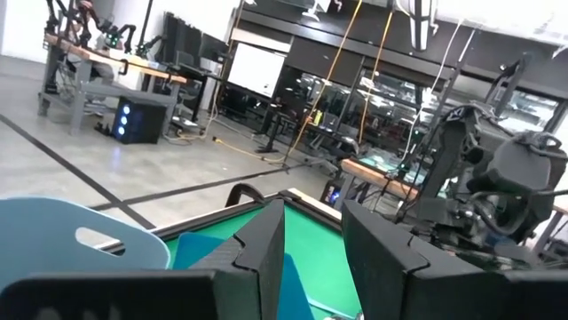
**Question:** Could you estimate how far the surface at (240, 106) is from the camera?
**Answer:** About 545 centimeters

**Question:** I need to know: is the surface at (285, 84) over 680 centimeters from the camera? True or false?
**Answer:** False

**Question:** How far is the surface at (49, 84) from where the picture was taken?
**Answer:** About 287 centimeters

